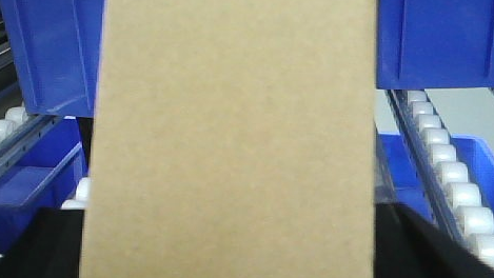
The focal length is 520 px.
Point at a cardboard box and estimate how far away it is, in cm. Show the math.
Pixel: (235, 125)
Edges: (96, 113), (373, 116)
Apparent size = sqrt((373 - 96)^2 + (116 - 113)^2) = 277 px
Actual size: about 4.4 cm
Depth = focal length * actual size / apparent size = 520 * 4.4 / 277 = 8.3 cm
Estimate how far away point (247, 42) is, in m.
0.084
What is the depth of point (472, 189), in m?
0.451
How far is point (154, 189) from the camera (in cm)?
8.4
